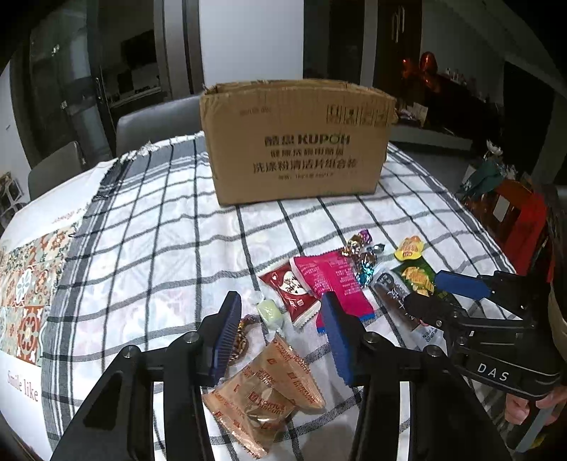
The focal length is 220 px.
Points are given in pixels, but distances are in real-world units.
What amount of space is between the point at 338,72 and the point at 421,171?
3.005 metres

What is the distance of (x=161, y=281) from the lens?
209 millimetres

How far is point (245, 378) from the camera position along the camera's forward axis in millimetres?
124

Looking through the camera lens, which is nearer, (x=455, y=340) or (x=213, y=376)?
(x=213, y=376)

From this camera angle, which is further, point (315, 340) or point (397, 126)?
point (397, 126)

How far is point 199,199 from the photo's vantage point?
1.002 ft

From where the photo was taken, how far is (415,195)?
316 mm

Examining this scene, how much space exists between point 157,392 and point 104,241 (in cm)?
23.9

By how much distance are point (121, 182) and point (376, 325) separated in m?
0.515

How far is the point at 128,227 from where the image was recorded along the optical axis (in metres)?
0.269

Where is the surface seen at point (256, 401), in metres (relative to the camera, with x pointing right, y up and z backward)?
(-0.016, -0.101, -0.110)

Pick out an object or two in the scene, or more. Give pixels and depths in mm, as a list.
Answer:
- tan biscuit packet (269, 386): 113 mm
- gold-wrapped sweet (243, 340): 166 mm
- small pale candy (270, 313): 179 mm

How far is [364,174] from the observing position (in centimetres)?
27.7

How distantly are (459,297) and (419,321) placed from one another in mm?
86

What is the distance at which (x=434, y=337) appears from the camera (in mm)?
160

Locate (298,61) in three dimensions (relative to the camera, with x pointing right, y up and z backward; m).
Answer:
(0.105, 1.083, -0.978)

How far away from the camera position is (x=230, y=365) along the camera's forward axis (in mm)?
155

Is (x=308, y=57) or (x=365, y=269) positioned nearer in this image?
(x=365, y=269)
